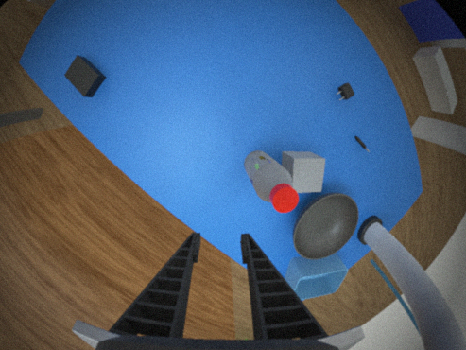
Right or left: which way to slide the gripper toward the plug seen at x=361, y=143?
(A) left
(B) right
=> B
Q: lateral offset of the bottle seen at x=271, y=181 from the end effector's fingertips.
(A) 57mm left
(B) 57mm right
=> B
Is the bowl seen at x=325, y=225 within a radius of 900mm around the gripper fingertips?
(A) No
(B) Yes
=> B
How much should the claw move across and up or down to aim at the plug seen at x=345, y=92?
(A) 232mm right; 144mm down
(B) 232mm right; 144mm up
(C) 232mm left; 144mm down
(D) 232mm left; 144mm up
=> B
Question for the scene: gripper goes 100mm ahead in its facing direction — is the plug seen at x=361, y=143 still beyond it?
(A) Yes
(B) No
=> A
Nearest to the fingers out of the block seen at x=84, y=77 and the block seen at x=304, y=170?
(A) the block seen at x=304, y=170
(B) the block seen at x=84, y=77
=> A
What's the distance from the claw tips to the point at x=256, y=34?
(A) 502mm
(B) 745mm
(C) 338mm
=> C
